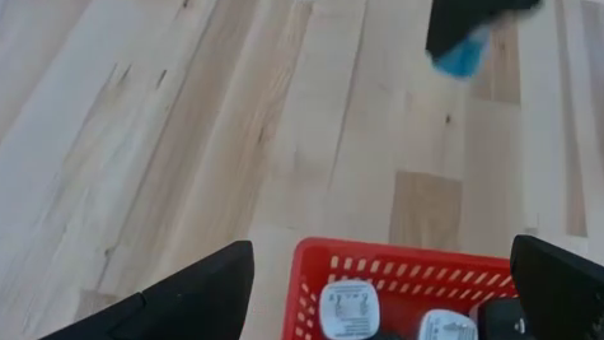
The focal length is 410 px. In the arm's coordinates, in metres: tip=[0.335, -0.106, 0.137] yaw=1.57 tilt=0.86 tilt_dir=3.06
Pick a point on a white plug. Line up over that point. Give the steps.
White plug: at (349, 299)
Spot straight below the gripper: (352, 325)
Gap right in the image: about -0.001 m
Gap up in the image: about 0.013 m
Image right, in the arm's axes = (cos(yaw), sin(yaw)) = (cos(1.57), sin(1.57)) = (0.001, 1.000)
Image up, in the arm's axes = (-sin(yaw), cos(yaw)) = (-1.000, 0.001)
Move = gap right * image right + gap up * image up = -0.001 * (0.001, 1.000) + 0.013 * (-1.000, 0.001) = (-0.013, -0.001) m
New position = tip + move = (0.335, -0.106) + (-0.013, -0.001) = (0.322, -0.107) m
Length of the move = sqrt((-0.013)^2 + (-0.001)^2) = 0.013 m
Lined up already (within 0.02 m)? 0.013 < 0.02, so yes
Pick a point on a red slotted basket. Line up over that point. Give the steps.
Red slotted basket: at (425, 279)
Spot straight below the gripper: (352, 325)
Gap right in the image: about 0.040 m
Gap up in the image: about 0.025 m
Image right, in the arm's axes = (cos(yaw), sin(yaw)) = (cos(1.57), sin(1.57)) = (0.001, 1.000)
Image up, in the arm's axes = (-sin(yaw), cos(yaw)) = (-1.000, 0.001)
Move = gap right * image right + gap up * image up = 0.040 * (0.001, 1.000) + 0.025 * (-1.000, 0.001) = (-0.025, 0.040) m
New position = tip + move = (0.335, -0.106) + (-0.025, 0.040) = (0.310, -0.066) m
Length of the move = sqrt((-0.025)^2 + 0.040^2) = 0.047 m
Lined up already (within 0.02 m)? 0.047 >= 0.02, so no
